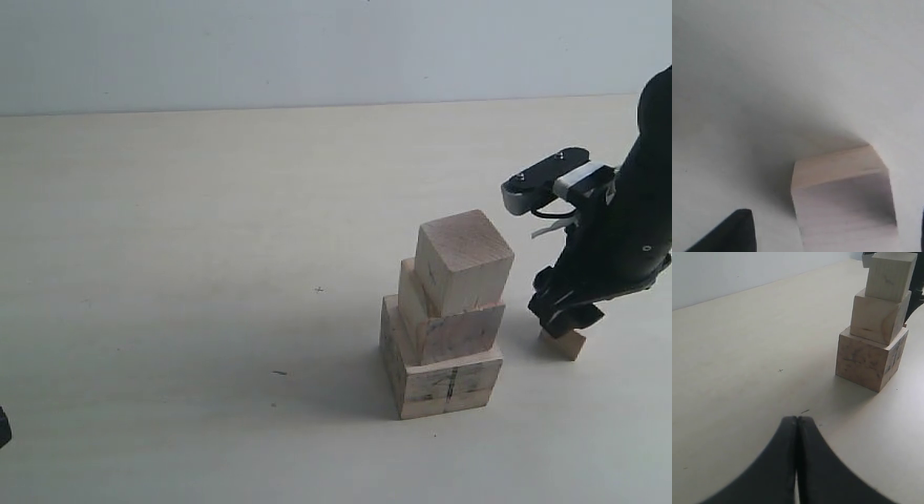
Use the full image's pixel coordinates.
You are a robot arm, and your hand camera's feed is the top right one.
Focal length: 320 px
Before grasping the smallest cube seen at [843, 208], what lateral and vertical alignment move is needed?
Answer: Right: 0.003 metres, up: 0.004 metres
How much more must the gripper move forward for its fingers to be level with the smallest cube seen at [843, 208]?
Answer: 0.008 metres
